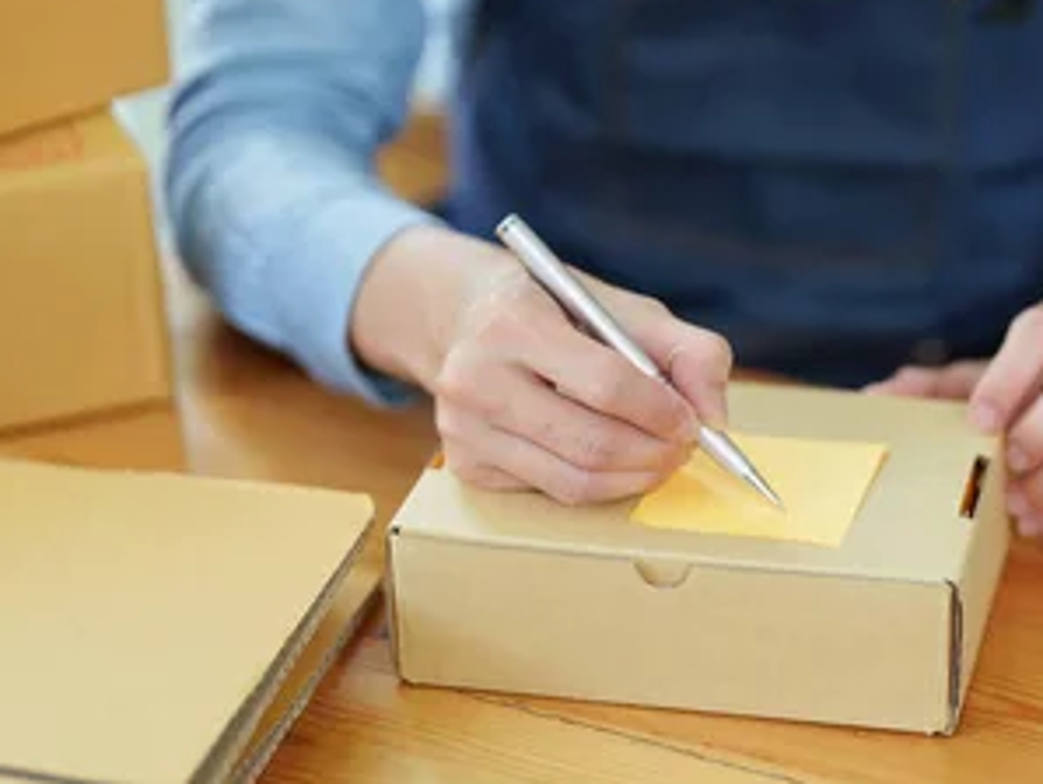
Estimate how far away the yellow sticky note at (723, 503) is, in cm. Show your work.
Edge pixels: (640, 498), (854, 520)
Actual size ≈ 8.0 cm
Apparent size = √((854 - 640)² + (520 - 498)²) = 215 px
Focal length ≈ 2350 px
Depth = focal length × actual size / apparent size = 2350 × 8.0 / 215 = 87.4 cm
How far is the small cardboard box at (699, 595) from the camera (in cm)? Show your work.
Edge pixels: (391, 521), (999, 583)
Actual size ≈ 22.0 cm
Apparent size = √((999 - 391)² + (583 - 521)²) = 611 px
Depth = focal length × actual size / apparent size = 2350 × 22.0 / 611 = 84.6 cm
